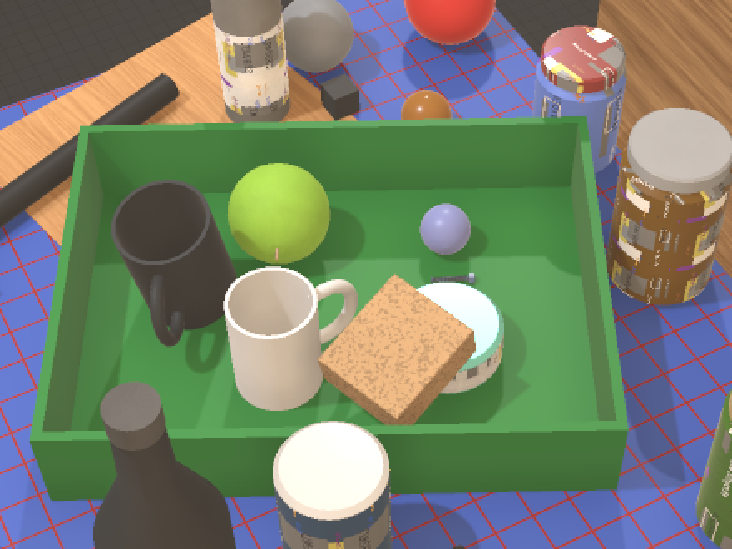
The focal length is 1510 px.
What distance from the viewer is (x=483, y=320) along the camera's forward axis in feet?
3.642

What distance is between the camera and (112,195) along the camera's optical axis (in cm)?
125.0

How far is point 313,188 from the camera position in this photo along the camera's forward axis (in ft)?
3.795

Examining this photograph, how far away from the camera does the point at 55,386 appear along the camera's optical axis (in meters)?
1.055

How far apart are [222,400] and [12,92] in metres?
1.262

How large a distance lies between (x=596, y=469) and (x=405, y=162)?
1.047ft

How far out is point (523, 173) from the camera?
4.042ft

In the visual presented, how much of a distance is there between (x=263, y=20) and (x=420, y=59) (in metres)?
0.190

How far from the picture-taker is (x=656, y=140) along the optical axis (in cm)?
108.3

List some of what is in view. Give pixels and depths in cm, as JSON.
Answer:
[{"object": "hammer", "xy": [4, 205], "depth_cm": 121.8}, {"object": "mug", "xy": [167, 233], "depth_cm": 116.2}]

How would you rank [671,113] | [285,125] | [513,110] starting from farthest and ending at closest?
1. [513,110]
2. [285,125]
3. [671,113]

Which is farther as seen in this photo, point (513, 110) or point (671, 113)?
point (513, 110)

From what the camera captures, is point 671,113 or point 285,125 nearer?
point 671,113

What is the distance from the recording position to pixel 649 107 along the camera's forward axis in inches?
63.05

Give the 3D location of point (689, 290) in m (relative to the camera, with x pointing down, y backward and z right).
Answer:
(0.012, -1.150, 0.248)

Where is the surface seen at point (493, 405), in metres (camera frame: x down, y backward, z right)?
(0.096, -1.103, 0.094)

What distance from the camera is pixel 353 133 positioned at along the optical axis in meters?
1.197

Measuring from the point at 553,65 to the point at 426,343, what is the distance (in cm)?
26.9
